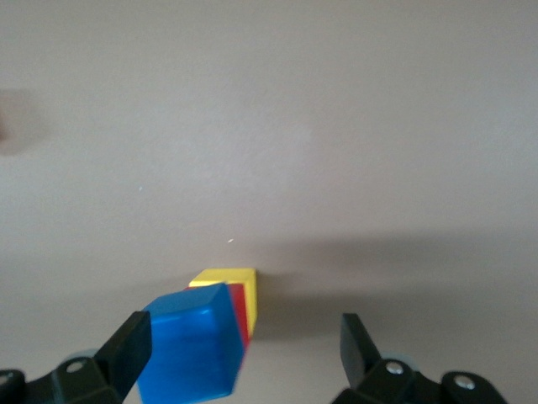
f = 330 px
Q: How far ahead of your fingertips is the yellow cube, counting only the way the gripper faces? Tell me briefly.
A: 12.4 cm along the approach axis.
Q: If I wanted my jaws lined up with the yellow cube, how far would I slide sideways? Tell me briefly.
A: About 3.9 cm left, I think.
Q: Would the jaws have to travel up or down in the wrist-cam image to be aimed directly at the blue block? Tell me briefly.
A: Down, in the image.
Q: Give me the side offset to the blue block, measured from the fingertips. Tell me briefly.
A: Roughly 3.0 cm left.
